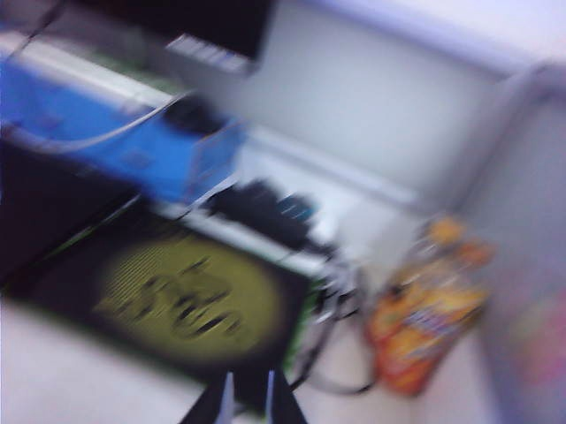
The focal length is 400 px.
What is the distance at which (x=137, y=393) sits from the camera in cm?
39.7

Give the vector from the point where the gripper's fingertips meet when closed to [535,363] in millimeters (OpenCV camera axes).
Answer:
(216, 91, 241)

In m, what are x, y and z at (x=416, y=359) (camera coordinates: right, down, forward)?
(0.155, 0.178, 0.484)

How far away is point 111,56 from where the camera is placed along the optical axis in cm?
74.2

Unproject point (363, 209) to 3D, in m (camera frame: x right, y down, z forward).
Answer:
(0.143, -0.002, 0.755)

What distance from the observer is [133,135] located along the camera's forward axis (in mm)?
591

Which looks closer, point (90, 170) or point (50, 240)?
point (50, 240)

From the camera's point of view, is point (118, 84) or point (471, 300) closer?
point (471, 300)

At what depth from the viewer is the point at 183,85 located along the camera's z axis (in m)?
0.765

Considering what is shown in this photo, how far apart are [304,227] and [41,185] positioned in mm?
359

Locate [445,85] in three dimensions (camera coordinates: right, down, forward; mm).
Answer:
(262, -210, 674)

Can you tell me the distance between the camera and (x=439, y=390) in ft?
1.532

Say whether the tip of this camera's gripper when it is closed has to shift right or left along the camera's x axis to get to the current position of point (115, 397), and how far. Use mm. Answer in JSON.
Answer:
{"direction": "left", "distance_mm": 156}

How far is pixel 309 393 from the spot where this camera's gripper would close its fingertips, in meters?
0.413

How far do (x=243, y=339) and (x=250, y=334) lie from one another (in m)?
0.012

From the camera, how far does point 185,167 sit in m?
0.591

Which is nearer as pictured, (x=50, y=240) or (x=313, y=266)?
(x=50, y=240)

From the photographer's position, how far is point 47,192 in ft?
1.601

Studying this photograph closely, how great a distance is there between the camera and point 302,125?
0.755m

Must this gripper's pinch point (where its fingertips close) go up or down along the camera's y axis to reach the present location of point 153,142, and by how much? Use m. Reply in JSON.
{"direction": "up", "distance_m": 0.137}

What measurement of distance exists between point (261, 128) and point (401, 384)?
498mm

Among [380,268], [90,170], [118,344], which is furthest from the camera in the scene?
[380,268]

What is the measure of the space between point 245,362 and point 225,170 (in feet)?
1.296

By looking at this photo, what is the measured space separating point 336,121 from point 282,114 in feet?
0.334

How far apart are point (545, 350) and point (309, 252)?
0.338 meters

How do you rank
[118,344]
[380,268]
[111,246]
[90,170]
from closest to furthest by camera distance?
1. [118,344]
2. [111,246]
3. [90,170]
4. [380,268]

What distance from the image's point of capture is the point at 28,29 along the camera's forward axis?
697 millimetres
